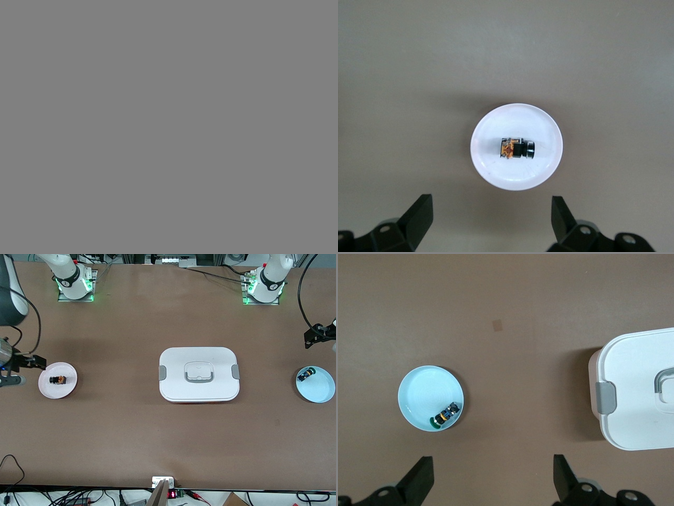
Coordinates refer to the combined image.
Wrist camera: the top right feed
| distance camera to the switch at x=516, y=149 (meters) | 0.395 |
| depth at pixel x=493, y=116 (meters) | 0.398 |
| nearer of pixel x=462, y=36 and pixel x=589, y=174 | pixel x=462, y=36 |
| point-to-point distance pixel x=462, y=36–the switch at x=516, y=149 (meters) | 0.232 |
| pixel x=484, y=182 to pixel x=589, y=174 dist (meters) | 0.230 |
